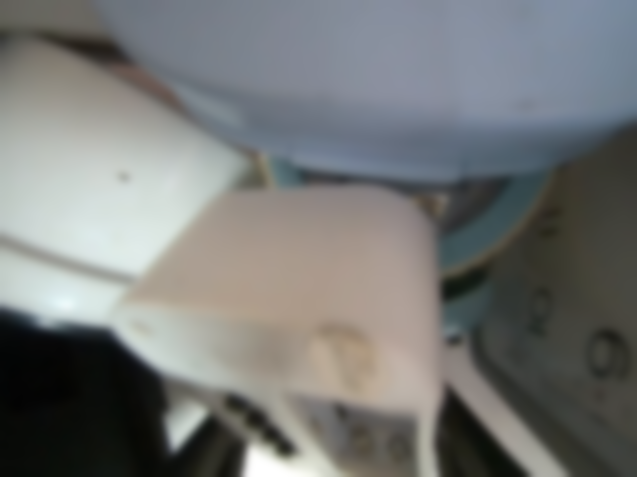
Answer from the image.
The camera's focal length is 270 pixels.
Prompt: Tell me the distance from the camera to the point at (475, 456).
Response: 6.1 cm

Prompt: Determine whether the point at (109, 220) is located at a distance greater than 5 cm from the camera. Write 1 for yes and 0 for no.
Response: 1

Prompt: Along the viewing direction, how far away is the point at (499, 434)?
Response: 11.3 cm

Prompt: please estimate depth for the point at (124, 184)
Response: 6.6 cm

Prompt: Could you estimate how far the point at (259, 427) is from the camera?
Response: 6.6 cm

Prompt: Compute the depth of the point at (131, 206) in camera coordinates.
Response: 6.7 cm

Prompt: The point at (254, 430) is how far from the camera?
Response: 6.6 cm

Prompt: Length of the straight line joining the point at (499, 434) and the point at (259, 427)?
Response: 11.3 cm

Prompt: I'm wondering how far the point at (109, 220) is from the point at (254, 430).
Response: 5.7 cm

